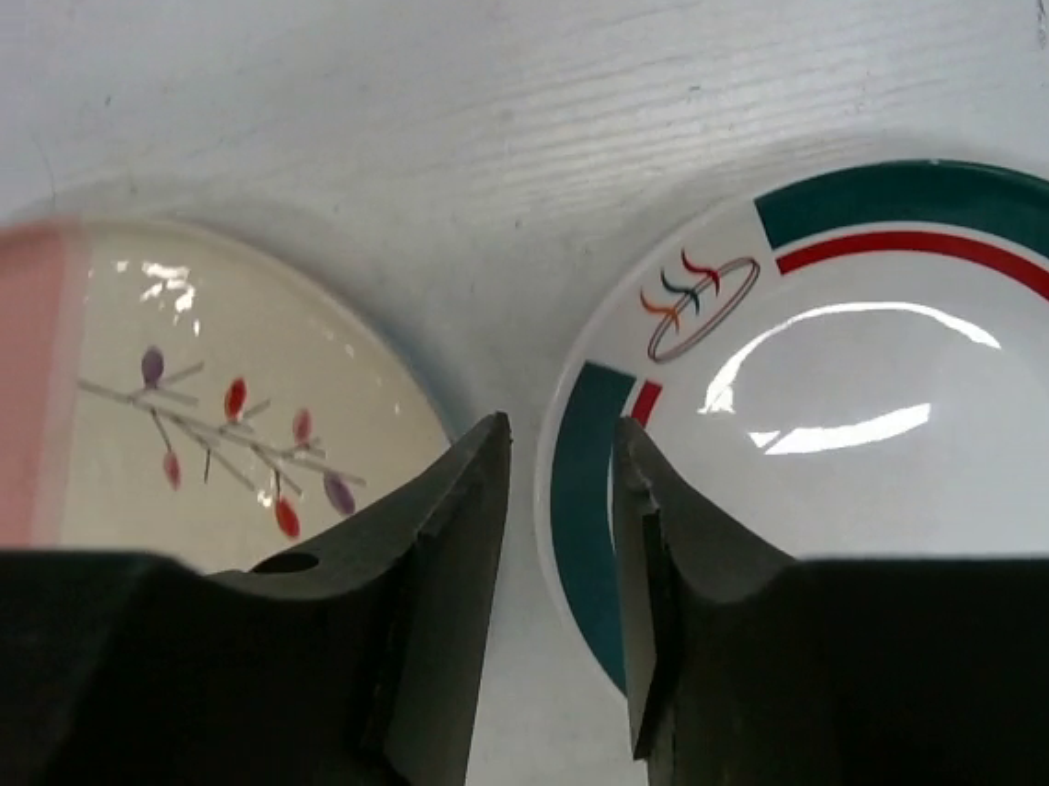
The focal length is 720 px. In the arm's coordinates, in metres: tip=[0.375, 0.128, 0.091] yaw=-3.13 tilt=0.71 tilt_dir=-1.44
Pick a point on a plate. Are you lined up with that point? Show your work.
Plate: at (893, 358)
Where the gripper would land if it went straight down: (591, 371)
Gap right in the picture ≈ 0.092 m
Gap up in the picture ≈ 0.003 m
Picture right, in the arm's axes = (cos(yaw), sin(yaw)) = (cos(-3.13), sin(-3.13)) = (-1.000, -0.012)
Picture up, in the arm's axes = (-sin(yaw), cos(yaw)) = (0.012, -1.000)
Move = gap right × picture right + gap up × picture up = 0.092 × (-1.000, -0.012) + 0.003 × (0.012, -1.000) = (-0.092, -0.004) m
Target = tip + move = (0.375, 0.128) + (-0.092, -0.004) = (0.283, 0.124) m
Length of the move = √((-0.092)² + (-0.004)²) = 0.092 m
Lined up (within 0.02 m)? 0.092 ≥ 0.02, so no
